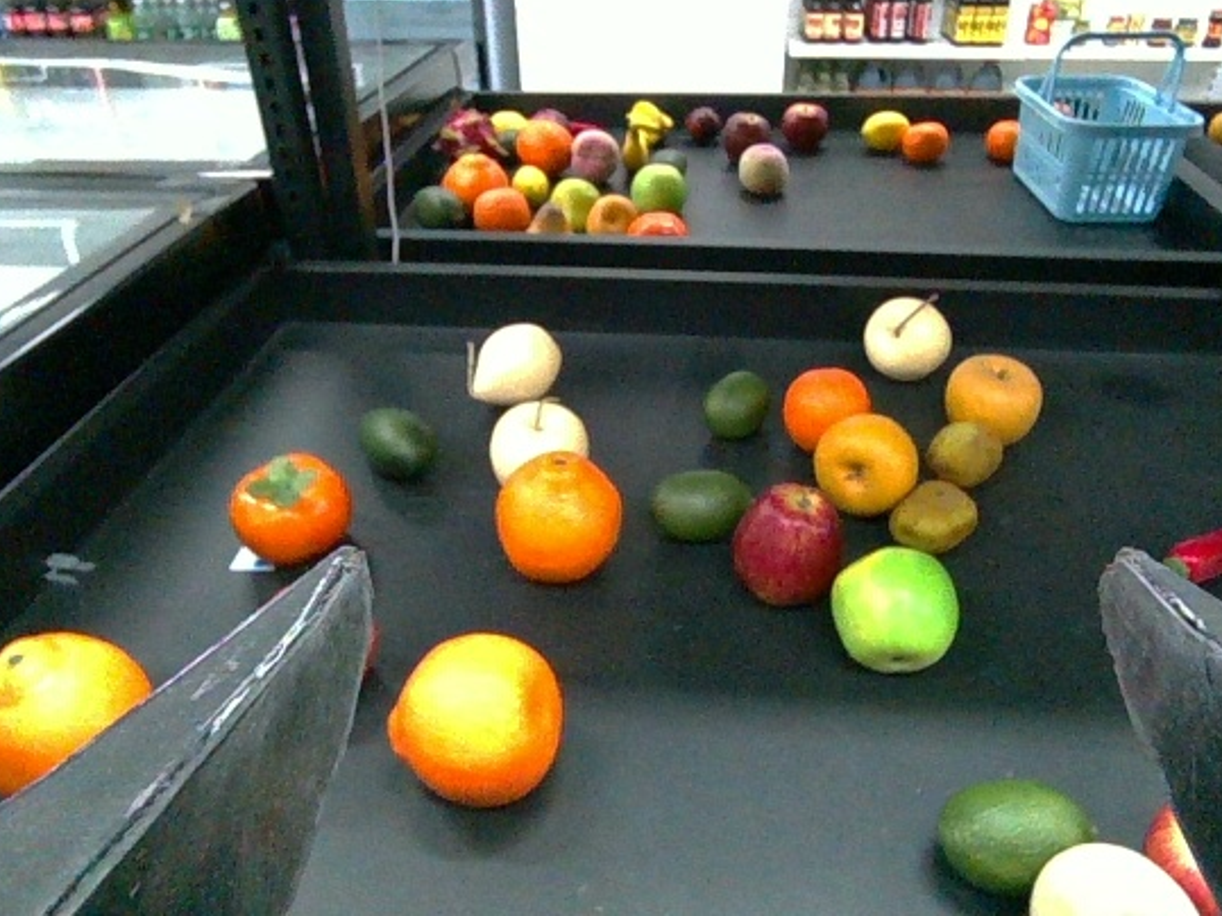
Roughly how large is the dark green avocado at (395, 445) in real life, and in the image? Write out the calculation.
Actual size ≈ 6.6 cm
Opposite edges: (361, 445), (436, 445)
Size in pixels = 436 - 361 = 75 px
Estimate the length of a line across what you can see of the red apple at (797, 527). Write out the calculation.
Actual size ≈ 9.1 cm
Opposite edges: (762, 599), (817, 487)
Size in pixels = √((817 - 762)² + (599 - 487)²) = 125 px
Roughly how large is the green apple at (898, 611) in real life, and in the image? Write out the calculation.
Actual size ≈ 8.5 cm
Opposite edges: (830, 611), (960, 611)
Size in pixels = 960 - 830 = 130 px
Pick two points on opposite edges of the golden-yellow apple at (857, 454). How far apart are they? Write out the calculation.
Actual size ≈ 8.3 cm
Opposite edges: (829, 426), (901, 498)
Size in pixels = √((901 - 829)² + (498 - 426)²) = 102 px
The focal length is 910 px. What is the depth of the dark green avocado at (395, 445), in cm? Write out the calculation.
Depth = focal length × actual size / size in pixels = 910 × 6.6 / 75 = 80.1 cm
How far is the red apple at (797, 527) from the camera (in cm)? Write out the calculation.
Depth = focal length × actual size / size in pixels = 910 × 9.1 / 125 = 66.2 cm
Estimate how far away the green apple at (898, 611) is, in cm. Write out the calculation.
Depth = focal length × actual size / size in pixels = 910 × 8.5 / 130 = 59.5 cm
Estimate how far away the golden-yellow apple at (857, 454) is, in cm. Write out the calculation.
Depth = focal length × actual size / size in pixels = 910 × 8.3 / 102 = 74.0 cm
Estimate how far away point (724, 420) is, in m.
0.86
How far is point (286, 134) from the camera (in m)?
0.96
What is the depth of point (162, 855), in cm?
6.6
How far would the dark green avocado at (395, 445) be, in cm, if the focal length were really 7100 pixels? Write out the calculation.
Depth = focal length × actual size / size in pixels = 7100 × 6.6 / 75 = 624.8 cm
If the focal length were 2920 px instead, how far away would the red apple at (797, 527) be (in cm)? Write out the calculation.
Depth = focal length × actual size / size in pixels = 2920 × 9.1 / 125 = 212.6 cm
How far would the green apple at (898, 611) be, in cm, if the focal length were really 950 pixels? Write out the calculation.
Depth = focal length × actual size / size in pixels = 950 × 8.5 / 130 = 62.1 cm
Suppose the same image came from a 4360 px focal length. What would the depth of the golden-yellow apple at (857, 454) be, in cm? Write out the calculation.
Depth = focal length × actual size / size in pixels = 4360 × 8.3 / 102 = 354.8 cm
